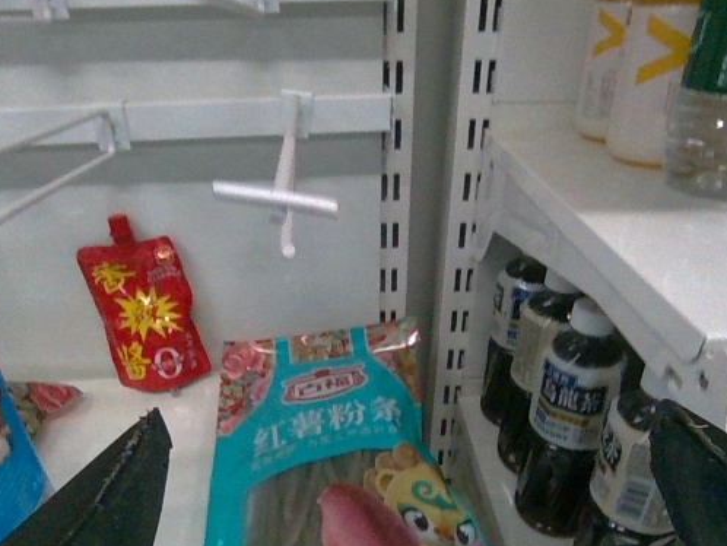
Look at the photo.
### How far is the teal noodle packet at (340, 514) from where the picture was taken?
Its depth is about 15.1 inches.

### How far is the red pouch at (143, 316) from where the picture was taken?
Its depth is about 21.9 inches.

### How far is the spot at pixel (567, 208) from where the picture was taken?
Its depth is about 14.1 inches.

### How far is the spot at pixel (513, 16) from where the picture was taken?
Its depth is about 19.7 inches.

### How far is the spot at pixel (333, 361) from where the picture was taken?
Its depth is about 22.1 inches.

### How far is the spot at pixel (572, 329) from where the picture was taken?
Its depth is about 17.4 inches.

